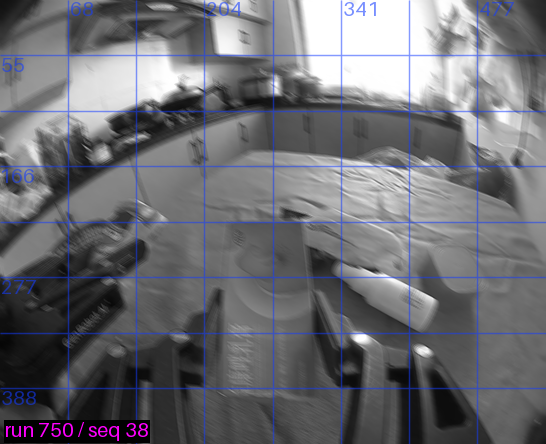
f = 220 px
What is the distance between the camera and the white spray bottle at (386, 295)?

0.152 m.

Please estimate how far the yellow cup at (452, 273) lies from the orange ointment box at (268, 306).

0.176 m.

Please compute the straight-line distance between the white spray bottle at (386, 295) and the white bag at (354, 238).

0.067 m.

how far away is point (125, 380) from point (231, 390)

0.047 m.

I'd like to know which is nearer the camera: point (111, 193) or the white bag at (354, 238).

The white bag at (354, 238).

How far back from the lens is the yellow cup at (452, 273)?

0.148 m.

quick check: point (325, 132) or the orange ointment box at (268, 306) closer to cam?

The orange ointment box at (268, 306).

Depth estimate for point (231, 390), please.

0.074 m.

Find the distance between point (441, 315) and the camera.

0.145 m.

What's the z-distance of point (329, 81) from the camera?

1.722 m.

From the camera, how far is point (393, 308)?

0.146 m.

